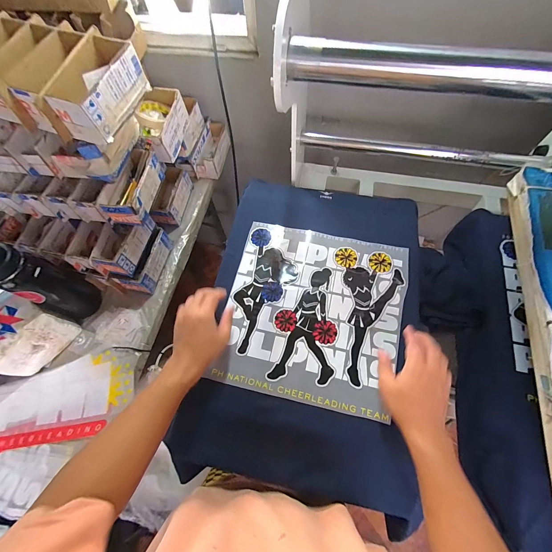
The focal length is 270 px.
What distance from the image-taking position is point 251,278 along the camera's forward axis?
0.566m

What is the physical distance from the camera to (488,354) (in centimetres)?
52.2

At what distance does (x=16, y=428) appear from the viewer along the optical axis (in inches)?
23.32

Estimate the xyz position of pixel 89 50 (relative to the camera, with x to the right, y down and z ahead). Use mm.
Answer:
(-319, -385, 463)

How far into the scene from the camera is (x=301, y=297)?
21.27 inches

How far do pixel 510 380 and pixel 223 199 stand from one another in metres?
1.122

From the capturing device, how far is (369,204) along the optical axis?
649mm

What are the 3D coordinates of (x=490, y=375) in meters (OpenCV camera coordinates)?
(0.400, 0.186, 0.506)

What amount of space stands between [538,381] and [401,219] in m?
0.373

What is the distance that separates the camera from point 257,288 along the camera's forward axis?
0.555 meters

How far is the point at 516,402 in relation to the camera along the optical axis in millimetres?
462

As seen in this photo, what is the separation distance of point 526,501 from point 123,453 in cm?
58.3

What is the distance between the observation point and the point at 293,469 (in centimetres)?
42.4

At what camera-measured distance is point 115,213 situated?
562mm

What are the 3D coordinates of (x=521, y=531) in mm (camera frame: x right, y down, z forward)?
(361, 376, 399)

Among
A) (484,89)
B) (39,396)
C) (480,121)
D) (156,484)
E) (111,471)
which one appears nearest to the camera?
(111,471)

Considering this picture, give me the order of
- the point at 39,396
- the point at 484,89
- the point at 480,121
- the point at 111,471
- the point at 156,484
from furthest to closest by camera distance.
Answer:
the point at 156,484 > the point at 480,121 > the point at 39,396 > the point at 484,89 > the point at 111,471

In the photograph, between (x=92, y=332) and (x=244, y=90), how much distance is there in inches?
29.31

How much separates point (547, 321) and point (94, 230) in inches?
34.29

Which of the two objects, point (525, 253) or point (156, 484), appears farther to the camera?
point (156, 484)

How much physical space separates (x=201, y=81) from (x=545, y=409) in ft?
3.446

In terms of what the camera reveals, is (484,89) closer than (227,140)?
Yes

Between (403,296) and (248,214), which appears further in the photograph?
(248,214)
